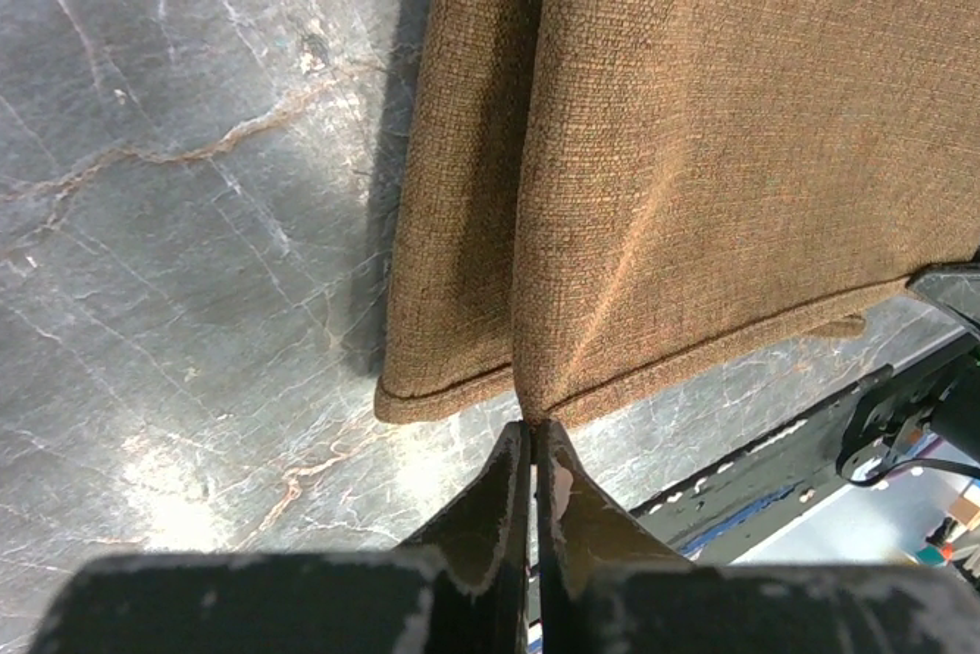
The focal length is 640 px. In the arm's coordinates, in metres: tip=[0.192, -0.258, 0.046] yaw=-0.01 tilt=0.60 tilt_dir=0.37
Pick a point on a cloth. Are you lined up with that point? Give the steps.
Cloth: pixel (698, 168)
Going straight down, the gripper lands at: (470, 362)
Gap right in the picture ~ 0.067 m
Gap up in the picture ~ 0.042 m
Picture right, in the arm's axes = (cos(yaw), sin(yaw)) = (cos(-0.01), sin(-0.01)) = (1.000, -0.010)
Picture up, in the arm's axes = (-sin(yaw), cos(yaw)) = (0.010, 1.000)
Move = gap right * picture right + gap up * picture up = 0.067 * (1.000, -0.010) + 0.042 * (0.010, 1.000) = (0.067, 0.041) m
Goal = tip + move = (0.192, -0.258) + (0.067, 0.041) = (0.259, -0.217) m
Distance to move = sqrt(0.067**2 + 0.041**2) = 0.079 m
Lined up (within 0.02 m)? 0.079 >= 0.02, so no
